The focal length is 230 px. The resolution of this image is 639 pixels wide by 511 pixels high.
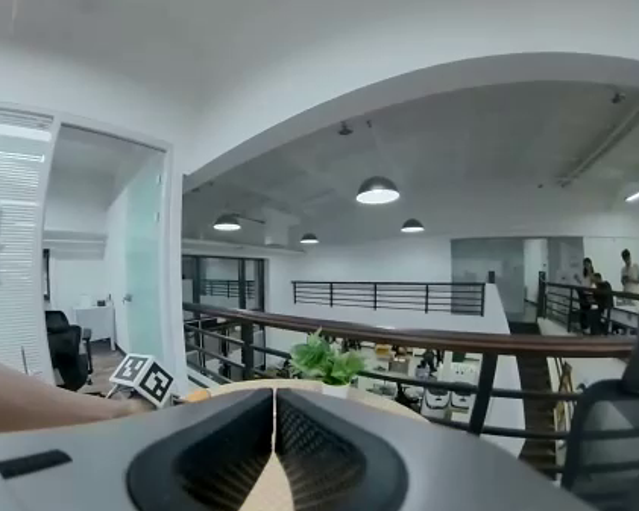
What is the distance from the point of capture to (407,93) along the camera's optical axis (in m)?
1.066

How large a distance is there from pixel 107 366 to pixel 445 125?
6024 mm

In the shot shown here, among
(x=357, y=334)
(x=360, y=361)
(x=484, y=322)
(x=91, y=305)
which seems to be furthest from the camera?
(x=484, y=322)

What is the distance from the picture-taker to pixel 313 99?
118.6cm

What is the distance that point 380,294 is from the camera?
22.450 ft

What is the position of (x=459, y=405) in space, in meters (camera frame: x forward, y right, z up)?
(4.502, 3.479, -3.416)

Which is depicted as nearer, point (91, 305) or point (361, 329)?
point (361, 329)

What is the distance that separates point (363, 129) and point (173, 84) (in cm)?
264.3

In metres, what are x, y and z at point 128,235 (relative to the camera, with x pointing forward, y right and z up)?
(1.951, -2.047, 0.267)

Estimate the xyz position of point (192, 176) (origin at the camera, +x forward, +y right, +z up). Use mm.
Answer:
(1827, -1125, 748)

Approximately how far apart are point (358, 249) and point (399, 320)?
96.55 inches

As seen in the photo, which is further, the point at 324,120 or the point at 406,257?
the point at 406,257

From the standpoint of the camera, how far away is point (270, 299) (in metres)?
7.422

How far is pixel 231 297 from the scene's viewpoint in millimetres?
6874

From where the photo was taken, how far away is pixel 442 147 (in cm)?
383.7

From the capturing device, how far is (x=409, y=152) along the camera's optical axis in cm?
403.4

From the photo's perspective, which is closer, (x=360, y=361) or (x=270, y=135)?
(x=360, y=361)

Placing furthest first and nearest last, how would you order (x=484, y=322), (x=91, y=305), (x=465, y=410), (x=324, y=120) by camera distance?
(x=484, y=322), (x=465, y=410), (x=91, y=305), (x=324, y=120)

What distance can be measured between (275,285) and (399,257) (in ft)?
13.394

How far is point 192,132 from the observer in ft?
6.007

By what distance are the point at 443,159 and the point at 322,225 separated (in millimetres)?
4065

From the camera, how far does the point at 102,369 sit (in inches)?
74.41

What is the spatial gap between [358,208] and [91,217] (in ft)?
21.503
